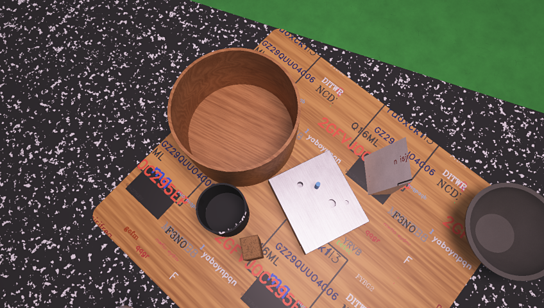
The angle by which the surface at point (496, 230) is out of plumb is 90°.
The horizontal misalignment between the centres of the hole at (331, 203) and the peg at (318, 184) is 2 centimeters.
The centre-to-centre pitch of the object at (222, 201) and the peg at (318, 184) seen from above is 9 centimeters.
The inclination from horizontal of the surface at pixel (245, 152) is 0°.
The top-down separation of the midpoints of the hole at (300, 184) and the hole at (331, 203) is 4 centimeters.
